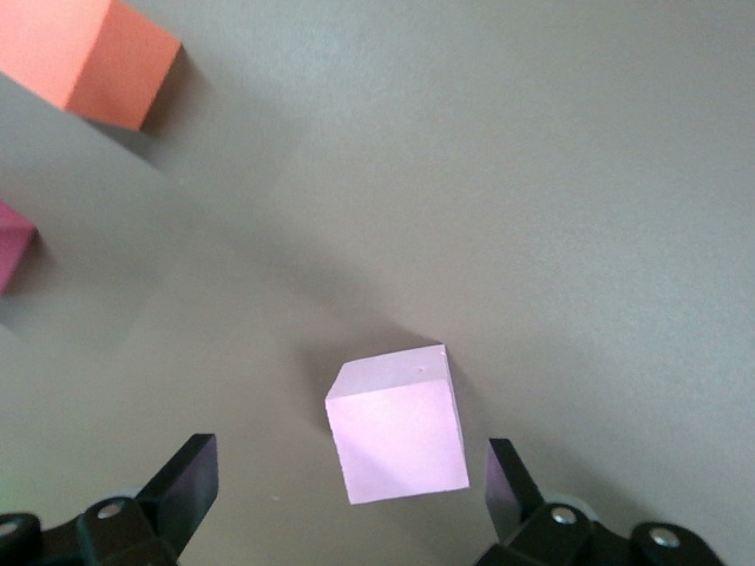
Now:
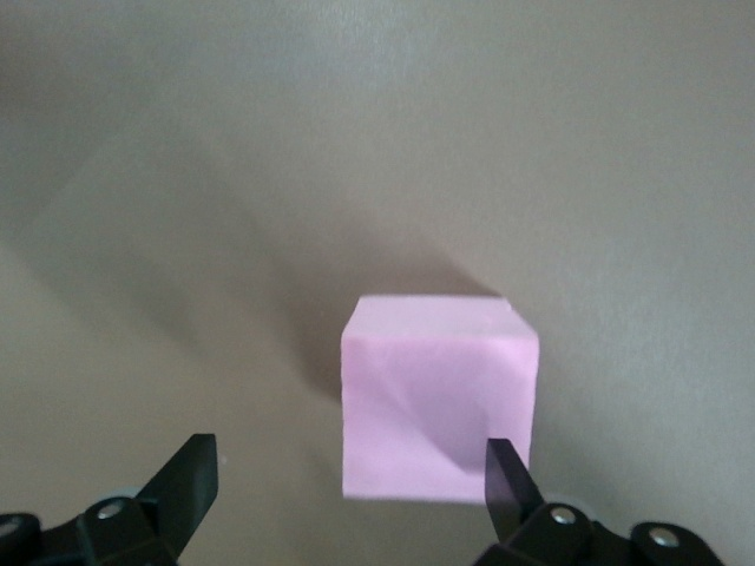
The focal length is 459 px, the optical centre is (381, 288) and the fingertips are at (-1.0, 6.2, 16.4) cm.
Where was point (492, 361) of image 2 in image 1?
[421, 397]
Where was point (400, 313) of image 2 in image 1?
[367, 372]
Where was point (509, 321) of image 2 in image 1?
[436, 365]
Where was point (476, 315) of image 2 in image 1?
[415, 365]
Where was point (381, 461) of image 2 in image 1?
[370, 479]
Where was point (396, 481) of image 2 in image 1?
[382, 490]
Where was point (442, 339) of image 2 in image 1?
[388, 389]
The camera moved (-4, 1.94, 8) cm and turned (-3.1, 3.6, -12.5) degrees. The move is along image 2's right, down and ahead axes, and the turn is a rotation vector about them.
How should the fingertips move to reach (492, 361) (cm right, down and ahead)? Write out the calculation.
Match in image 1: (421, 397)
Lens distortion: small
Corrected for the turn = (421, 397) rotated by (3.1, -3.6, 12.5) degrees = (370, 374)
Shift in x = 370 - 492 = -122 px
Pixels from centre = 370 - 381 = -11 px
Depth = (focal length * move right - pixels from centre * move ahead) / shift = (459 * (-4) - (-11) * 8) / (-122) = (-1836 - (-88)) / (-122) = -1748 / (-122) = 14.3 cm
Right of the camera = (x - centre x) * depth / focal length = (492 - 381) * 14.3 / 459 = 3.5 cm
Down from the camera = (y - centre y) * depth / focal length = (361 - 288) * 14.3 / 459 = 2.3 cm
From the fingertips = (right, down, depth) - fingertips = (3.5, 2.3, 14.3) - (-1.0, 6.2, 16.4) = (4.5, -3.9, -2.1) cm
Between the fingers? no
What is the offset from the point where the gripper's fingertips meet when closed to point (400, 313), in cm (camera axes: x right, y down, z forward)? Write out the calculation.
Match in image 1: (367, 372)
Lens distortion: small
Corrected for the turn = (367, 372) rotated by (3.1, -3.6, 12.5) degrees = (323, 339)
Shift in x = 323 - 400 = -77 px
Pixels from centre = 323 - 381 = -58 px
Depth = (focal length * move right - pixels from centre * move ahead) / shift = (459 * (-4) - (-58) * 8) / (-77) = (-1836 - (-464)) / (-77) = -1372 / (-77) = 17.8 cm
Right of the camera = (x - centre x) * depth / focal length = (400 - 381) * 17.8 / 459 = 0.7 cm
Down from the camera = (y - centre y) * depth / focal length = (313 - 288) * 17.8 / 459 = 1.0 cm
From the fingertips = (right, down, depth) - fingertips = (0.7, 1.0, 17.8) - (-1.0, 6.2, 16.4) = (1.7, -5.2, 1.4) cm
Between the fingers? no
